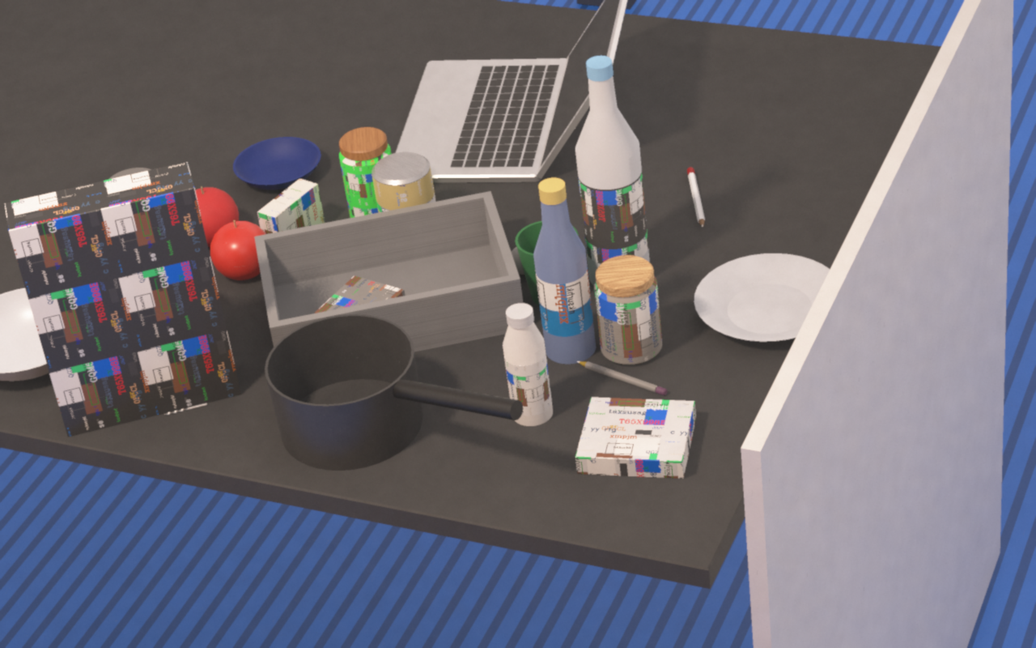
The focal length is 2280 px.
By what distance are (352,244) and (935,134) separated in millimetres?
730

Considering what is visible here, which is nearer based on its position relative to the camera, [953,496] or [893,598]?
[893,598]

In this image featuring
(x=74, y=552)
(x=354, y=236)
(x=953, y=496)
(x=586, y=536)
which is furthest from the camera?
(x=74, y=552)

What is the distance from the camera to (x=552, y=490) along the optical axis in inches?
98.54

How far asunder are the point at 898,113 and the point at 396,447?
2.964 ft

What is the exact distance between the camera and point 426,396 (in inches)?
98.55

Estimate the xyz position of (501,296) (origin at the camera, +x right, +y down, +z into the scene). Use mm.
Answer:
(-20, -33, 2712)

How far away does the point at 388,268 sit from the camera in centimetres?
287.8

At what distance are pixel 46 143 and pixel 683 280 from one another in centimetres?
99.0

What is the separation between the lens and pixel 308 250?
2.851 metres

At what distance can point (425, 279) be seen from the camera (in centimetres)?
285.1

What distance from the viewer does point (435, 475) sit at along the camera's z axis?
8.351ft

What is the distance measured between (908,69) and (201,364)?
43.16 inches

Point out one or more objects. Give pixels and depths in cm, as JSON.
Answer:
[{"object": "bowl", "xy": [277, 162], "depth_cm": 311.0}, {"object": "plate", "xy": [760, 296], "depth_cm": 274.5}]

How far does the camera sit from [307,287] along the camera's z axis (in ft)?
9.396

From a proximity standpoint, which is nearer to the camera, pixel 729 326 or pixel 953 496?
pixel 729 326

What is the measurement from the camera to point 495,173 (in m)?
3.013

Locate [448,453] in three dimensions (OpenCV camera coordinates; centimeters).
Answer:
(-7.8, 14.5, 257.4)
